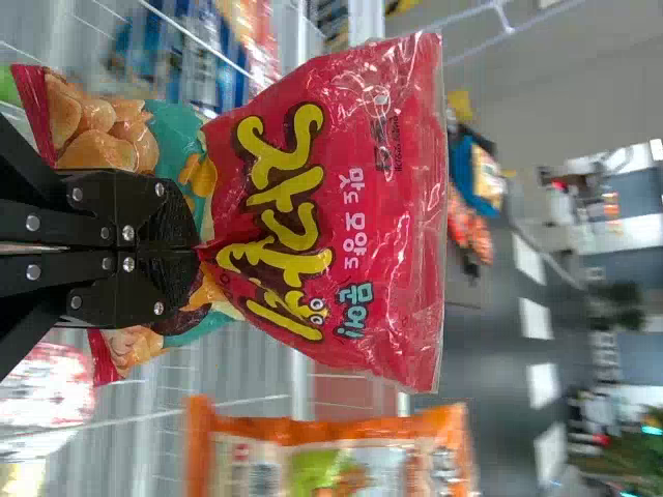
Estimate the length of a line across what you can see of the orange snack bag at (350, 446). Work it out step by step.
True size ≈ 21.2 cm
Endpoints: (188, 446), (468, 446)
Apparent size = 468 - 188 = 280 px
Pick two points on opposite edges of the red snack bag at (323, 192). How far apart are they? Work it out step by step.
True size ≈ 13.1 cm
Endpoints: (320, 362), (326, 56)
Apparent size = sqrt((326 - 320)^2 + (362 - 56)^2) = 306 px
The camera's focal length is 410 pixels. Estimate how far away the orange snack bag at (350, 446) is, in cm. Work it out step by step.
Depth = focal length * true size / apparent size = 410 * 21.2 / 280 = 31.0 cm
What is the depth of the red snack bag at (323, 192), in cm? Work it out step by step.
Depth = focal length * true size / apparent size = 410 * 13.1 / 306 = 17.6 cm
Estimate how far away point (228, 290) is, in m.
0.179
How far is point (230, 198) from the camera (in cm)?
17.7
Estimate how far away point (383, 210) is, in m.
0.168
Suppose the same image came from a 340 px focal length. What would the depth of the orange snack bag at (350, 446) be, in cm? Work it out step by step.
Depth = focal length * true size / apparent size = 340 * 21.2 / 280 = 25.7 cm
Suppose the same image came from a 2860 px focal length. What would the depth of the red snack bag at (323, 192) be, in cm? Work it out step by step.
Depth = focal length * true size / apparent size = 2860 * 13.1 / 306 = 122.4 cm
